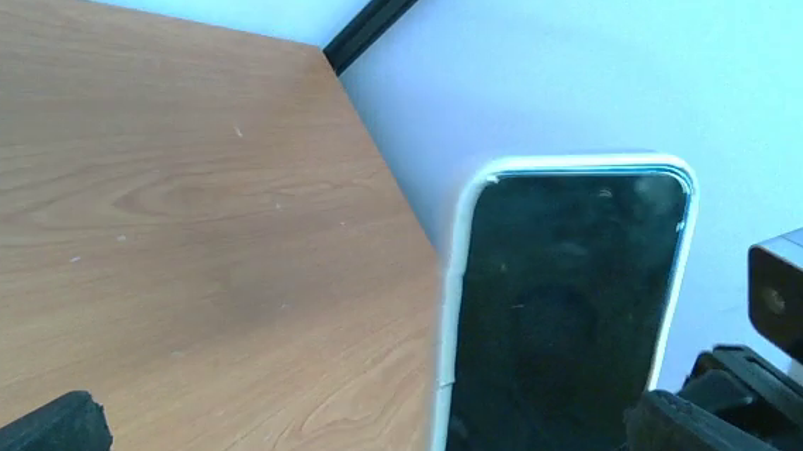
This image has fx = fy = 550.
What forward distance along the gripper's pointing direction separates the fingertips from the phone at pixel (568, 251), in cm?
6.7 cm
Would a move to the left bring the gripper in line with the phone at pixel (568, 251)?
Nope
